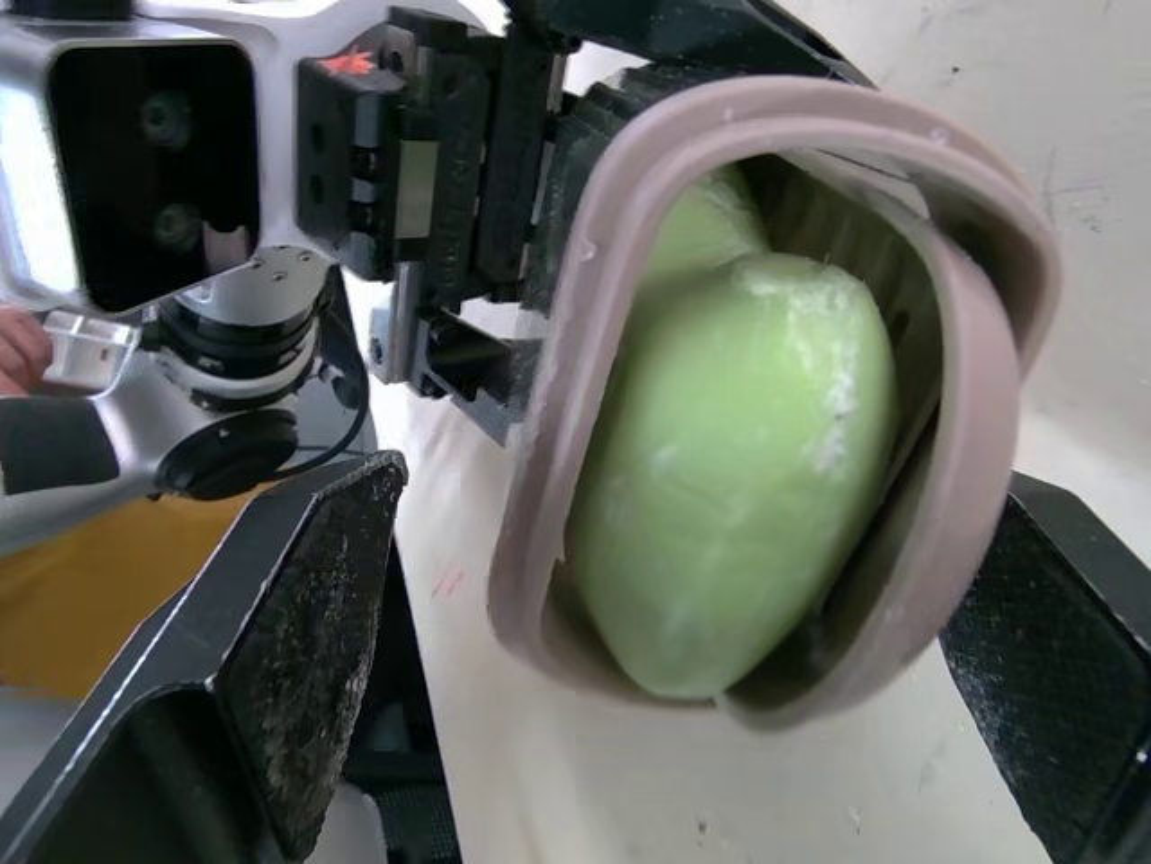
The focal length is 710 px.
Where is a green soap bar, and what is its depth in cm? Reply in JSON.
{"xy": [741, 450], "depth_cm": 5.9}
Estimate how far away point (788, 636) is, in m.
0.07
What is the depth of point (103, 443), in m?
0.31
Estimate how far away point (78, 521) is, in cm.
31.9
